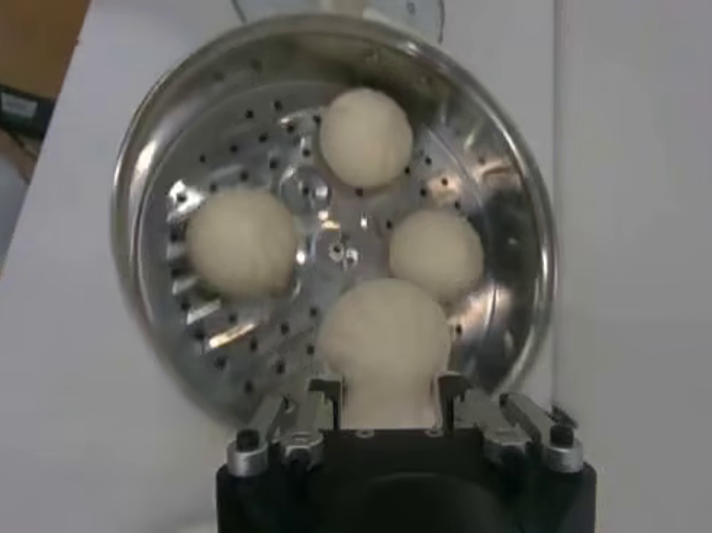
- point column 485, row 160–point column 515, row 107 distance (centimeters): 33.3
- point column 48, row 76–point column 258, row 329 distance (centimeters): 119.0
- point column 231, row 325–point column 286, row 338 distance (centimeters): 3.9
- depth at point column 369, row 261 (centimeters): 37.2
